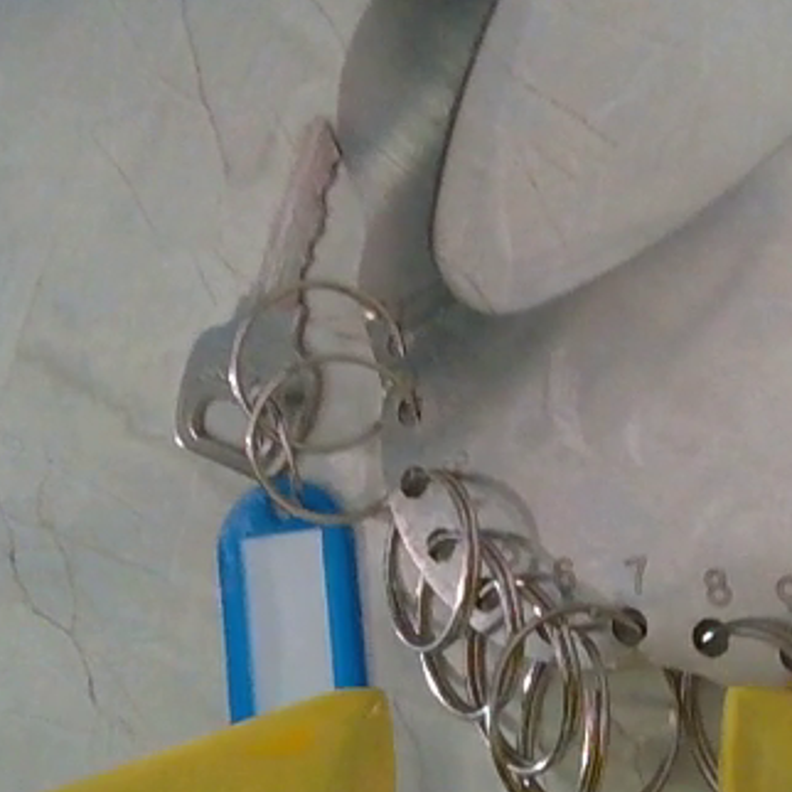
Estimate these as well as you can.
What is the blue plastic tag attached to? A metal ring
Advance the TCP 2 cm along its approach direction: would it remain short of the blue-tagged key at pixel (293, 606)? Yes
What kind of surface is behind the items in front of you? They are against a pale, marble-like surface with thin dark veins.
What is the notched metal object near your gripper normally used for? Opening a lock
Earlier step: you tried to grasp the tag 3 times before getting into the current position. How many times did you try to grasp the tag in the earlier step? 3 times
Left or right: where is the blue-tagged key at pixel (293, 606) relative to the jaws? left
